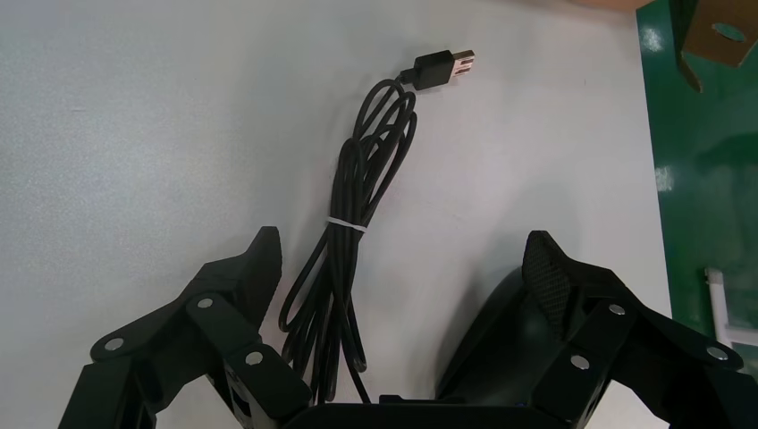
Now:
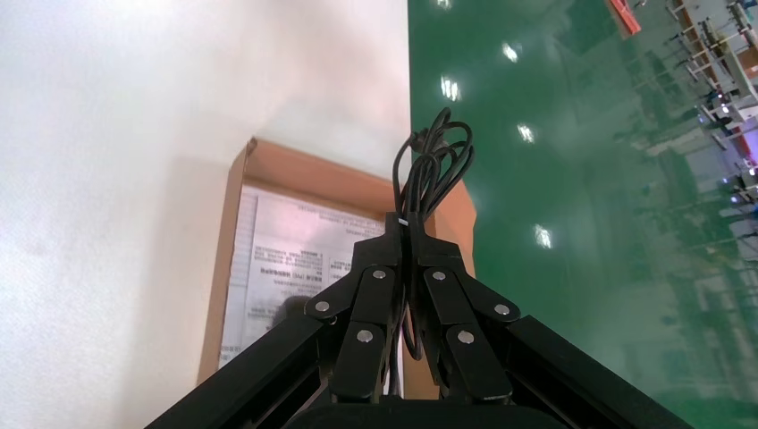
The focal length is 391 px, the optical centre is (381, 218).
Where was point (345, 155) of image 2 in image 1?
out of view
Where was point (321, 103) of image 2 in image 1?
out of view
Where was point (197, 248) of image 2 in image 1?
out of view
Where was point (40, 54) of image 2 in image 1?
out of view
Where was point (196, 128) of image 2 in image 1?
out of view
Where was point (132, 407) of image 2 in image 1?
out of view
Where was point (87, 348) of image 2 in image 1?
out of view
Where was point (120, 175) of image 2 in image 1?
out of view
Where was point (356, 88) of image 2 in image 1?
out of view
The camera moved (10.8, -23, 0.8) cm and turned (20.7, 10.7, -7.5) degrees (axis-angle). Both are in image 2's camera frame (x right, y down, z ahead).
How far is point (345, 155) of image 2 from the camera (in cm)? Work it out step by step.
Same point in image 1: out of view, so can't triangulate
Depth ≈ 38.7 cm
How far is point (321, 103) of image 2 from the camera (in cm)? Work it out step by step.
Same point in image 1: out of view, so can't triangulate
Depth ≈ 39.3 cm
